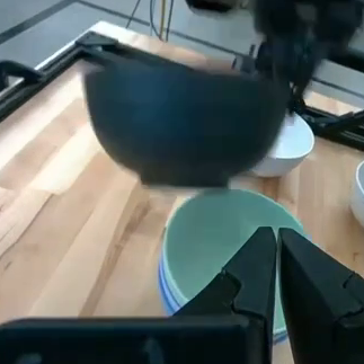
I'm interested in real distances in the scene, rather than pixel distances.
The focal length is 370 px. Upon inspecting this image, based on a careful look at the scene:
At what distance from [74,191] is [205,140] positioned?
31.8cm

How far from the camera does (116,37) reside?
79.6 cm

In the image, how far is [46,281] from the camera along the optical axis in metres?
0.403

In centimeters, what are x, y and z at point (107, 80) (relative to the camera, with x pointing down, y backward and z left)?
(-5.9, -22.1, 4.2)

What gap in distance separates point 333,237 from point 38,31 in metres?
2.498

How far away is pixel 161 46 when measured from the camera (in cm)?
81.4

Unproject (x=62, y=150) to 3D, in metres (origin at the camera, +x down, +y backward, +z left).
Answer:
(-0.044, -0.545, 0.164)

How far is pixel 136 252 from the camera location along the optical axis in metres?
0.442

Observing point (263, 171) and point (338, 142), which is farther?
point (338, 142)

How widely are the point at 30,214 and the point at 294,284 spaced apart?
0.430 meters

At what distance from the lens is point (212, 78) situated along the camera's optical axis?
0.699 ft

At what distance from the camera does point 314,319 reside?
6.6 cm

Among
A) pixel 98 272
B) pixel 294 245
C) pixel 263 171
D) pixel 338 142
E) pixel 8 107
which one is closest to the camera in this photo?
pixel 294 245

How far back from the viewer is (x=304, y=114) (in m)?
0.709

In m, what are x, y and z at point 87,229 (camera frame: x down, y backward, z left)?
(0.056, -0.456, 0.109)

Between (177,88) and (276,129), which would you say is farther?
(276,129)

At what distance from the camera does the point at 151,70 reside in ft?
0.694

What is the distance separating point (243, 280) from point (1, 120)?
1.873 feet

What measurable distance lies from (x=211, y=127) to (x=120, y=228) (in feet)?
0.913

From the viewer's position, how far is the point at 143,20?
278.5cm

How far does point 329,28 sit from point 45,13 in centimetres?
282.2

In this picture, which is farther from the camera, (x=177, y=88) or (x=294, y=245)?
(x=177, y=88)

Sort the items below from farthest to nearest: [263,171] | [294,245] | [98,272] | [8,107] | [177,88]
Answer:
[8,107]
[263,171]
[98,272]
[177,88]
[294,245]
